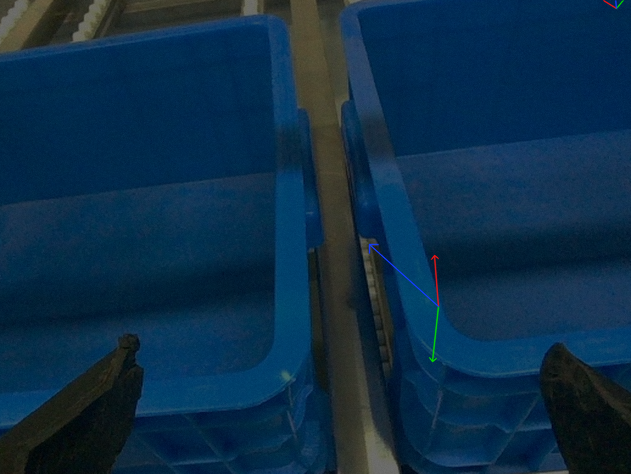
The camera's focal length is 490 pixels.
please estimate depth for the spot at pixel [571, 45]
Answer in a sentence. In camera coordinates, the spot at pixel [571, 45] has a depth of 430 millimetres.
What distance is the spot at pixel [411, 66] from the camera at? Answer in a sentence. From where the picture was taken, the spot at pixel [411, 66] is about 428 millimetres away.
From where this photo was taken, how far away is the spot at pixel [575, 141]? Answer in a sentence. Relative to the camera, the spot at pixel [575, 141] sits at a depth of 498 millimetres.
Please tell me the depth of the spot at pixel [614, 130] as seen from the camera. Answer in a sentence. The range from the camera to the spot at pixel [614, 130] is 503 millimetres.
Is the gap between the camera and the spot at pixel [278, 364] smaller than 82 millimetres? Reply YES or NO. NO
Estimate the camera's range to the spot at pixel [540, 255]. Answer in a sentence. The spot at pixel [540, 255] appears at a camera distance of 418 millimetres.
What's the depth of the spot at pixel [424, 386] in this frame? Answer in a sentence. The z-distance from the camera to the spot at pixel [424, 386] is 237 millimetres.
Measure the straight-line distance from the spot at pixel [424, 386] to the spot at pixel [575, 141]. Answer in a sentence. In the real scene, the spot at pixel [424, 386] and the spot at pixel [575, 141] are separated by 372 millimetres, point to point.
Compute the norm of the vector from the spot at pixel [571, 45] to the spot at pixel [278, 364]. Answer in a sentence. The estimated distance from the spot at pixel [278, 364] to the spot at pixel [571, 45] is 399 millimetres.
